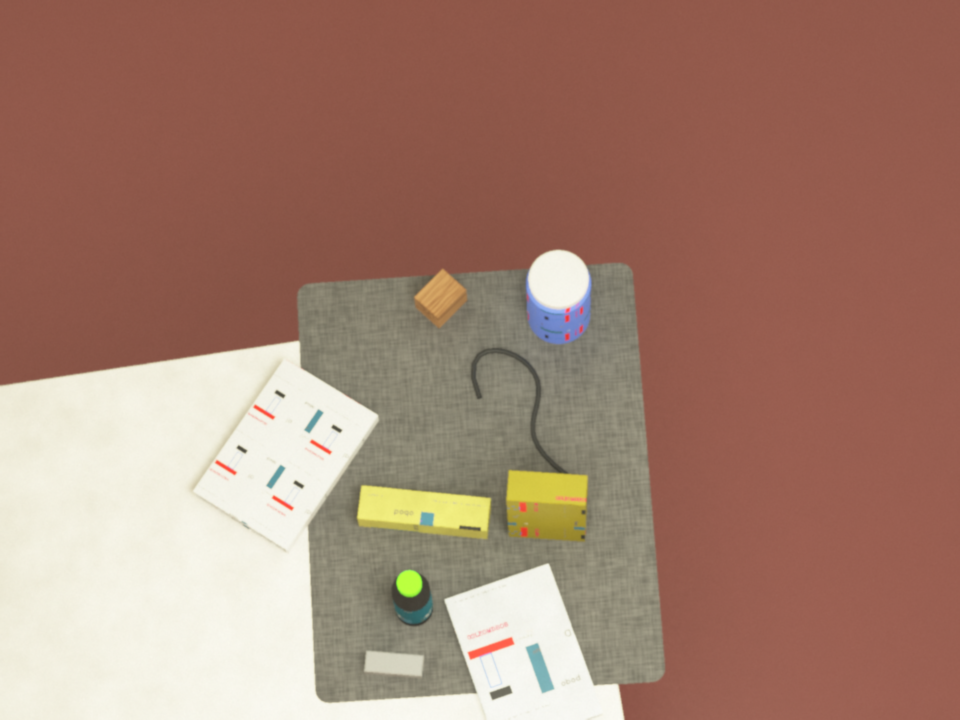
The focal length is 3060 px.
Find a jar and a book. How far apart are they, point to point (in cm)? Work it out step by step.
Jar: pixel (558, 297), depth ≈ 389.3 cm
Book: pixel (523, 650), depth ≈ 388.7 cm
Difference across the image ≈ 45.1 cm
Depth difference = 389.3 - 388.7 = 0.6 cm
Distance = √(difference across the image² + depth difference²) = √(45.1² + 0.6²) = 45.1 cm
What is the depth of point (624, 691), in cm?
476.9
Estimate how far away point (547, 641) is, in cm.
389.0
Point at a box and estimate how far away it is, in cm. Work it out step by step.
Position in the image: (547, 505)
Opposite edges: (507, 503), (586, 508)
Size in the image = √((586 - 507)² + (508 - 503)²) = 79 px
True size ≈ 9.8 cm
Distance = focal length · true size / size in the image = 3060 · 9.8 / 79 = 379.6 cm
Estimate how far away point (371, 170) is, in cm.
505.2
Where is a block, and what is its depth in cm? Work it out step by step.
Position in the image: (440, 298)
Opposite edges: (424, 315), (457, 282)
Size in the image = √((457 - 424)² + (315 - 282)²) = 47 px
True size ≈ 6.2 cm
Distance = focal length · true size / size in the image = 3060 · 6.2 / 47 = 403.7 cm
